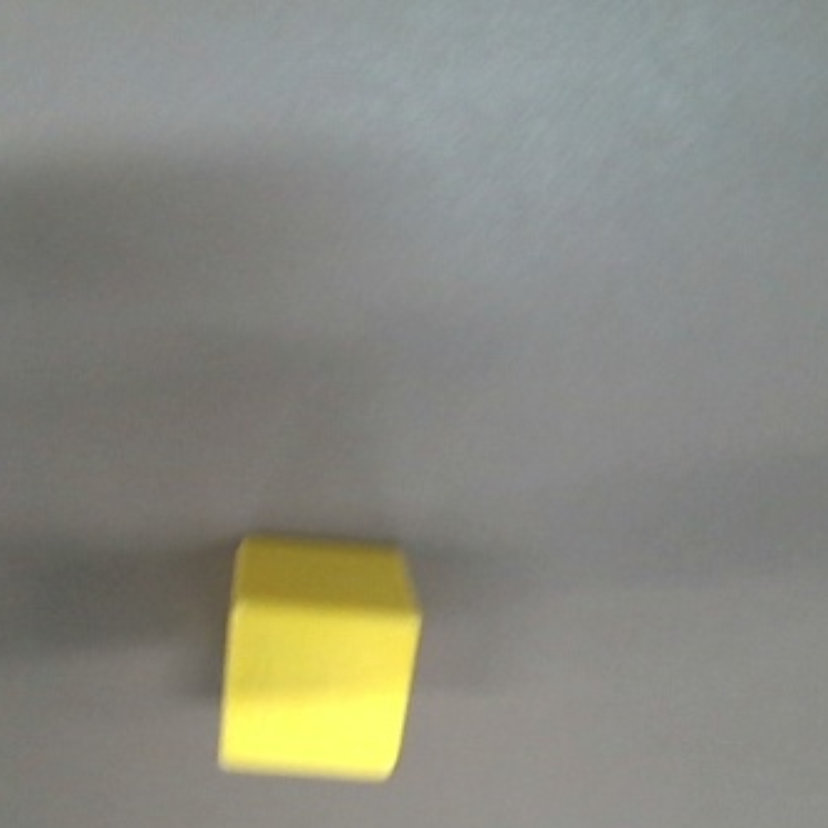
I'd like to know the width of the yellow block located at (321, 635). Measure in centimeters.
5.0 cm
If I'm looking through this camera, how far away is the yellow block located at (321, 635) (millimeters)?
250 mm
